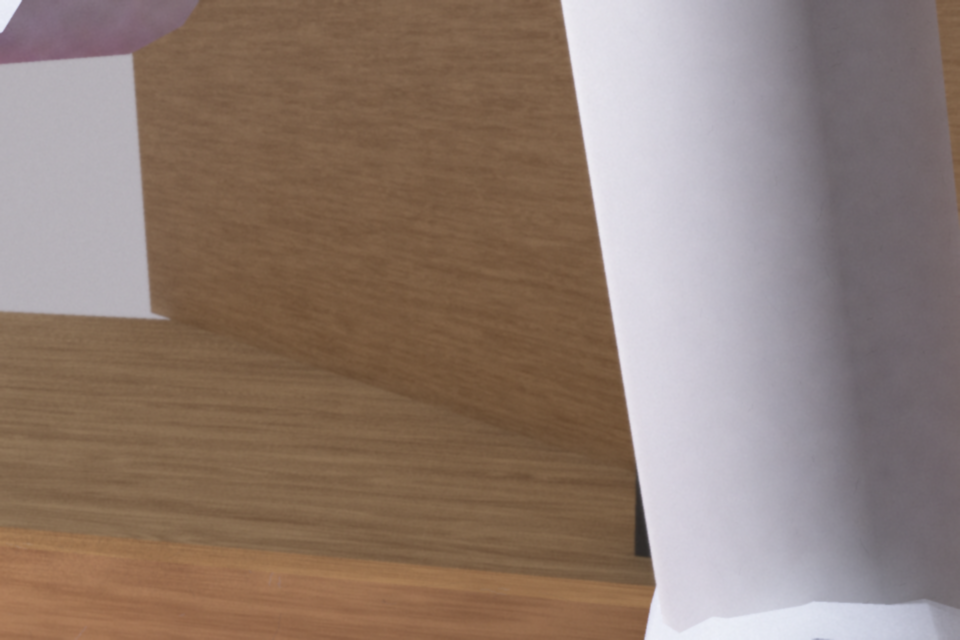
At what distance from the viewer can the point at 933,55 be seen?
0.866ft

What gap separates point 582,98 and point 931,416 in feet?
0.332

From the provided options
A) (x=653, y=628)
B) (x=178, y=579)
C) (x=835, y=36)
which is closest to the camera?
(x=835, y=36)

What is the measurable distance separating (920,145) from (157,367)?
13.943 feet

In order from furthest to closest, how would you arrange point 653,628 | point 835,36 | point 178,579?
point 178,579 → point 653,628 → point 835,36

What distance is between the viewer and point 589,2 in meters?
0.268

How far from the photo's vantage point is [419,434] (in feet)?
11.901

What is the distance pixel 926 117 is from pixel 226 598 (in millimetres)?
387

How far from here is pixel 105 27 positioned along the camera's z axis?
39.5cm

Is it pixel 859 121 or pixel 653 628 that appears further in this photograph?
pixel 653 628

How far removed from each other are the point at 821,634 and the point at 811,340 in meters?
0.059

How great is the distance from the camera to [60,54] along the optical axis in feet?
1.319

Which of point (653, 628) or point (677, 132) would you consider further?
point (653, 628)

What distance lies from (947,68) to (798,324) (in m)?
2.451

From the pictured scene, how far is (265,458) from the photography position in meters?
3.446

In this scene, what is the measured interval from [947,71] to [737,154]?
245.4 centimetres

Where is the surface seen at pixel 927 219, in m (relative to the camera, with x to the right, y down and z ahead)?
(0.091, -0.021, 0.263)

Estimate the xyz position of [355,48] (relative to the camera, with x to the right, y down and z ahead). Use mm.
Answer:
(-374, -816, 3874)

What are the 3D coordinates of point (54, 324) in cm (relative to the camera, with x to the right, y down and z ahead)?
(-163.6, 1.7, 495.5)

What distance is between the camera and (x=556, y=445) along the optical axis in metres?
3.510

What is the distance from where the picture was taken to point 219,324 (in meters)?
4.746

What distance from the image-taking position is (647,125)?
263mm

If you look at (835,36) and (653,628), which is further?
(653,628)
